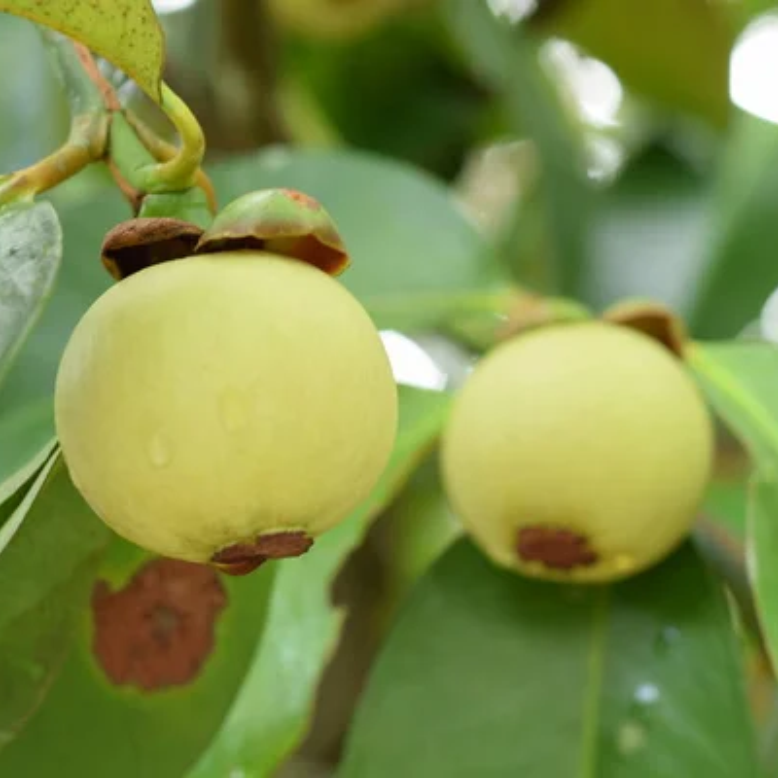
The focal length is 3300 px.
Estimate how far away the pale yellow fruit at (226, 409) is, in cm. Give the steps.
Opposite edges: (54, 409), (398, 409)
Actual size ≈ 5.5 cm
Apparent size = 398 − 54 = 344 px
Depth = focal length × actual size / apparent size = 3300 × 5.5 / 344 = 52.8 cm
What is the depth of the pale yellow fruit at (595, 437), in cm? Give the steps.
Opposite edges: (441, 452), (715, 452)
Actual size ≈ 5.2 cm
Apparent size = 715 − 441 = 274 px
Depth = focal length × actual size / apparent size = 3300 × 5.2 / 274 = 62.6 cm
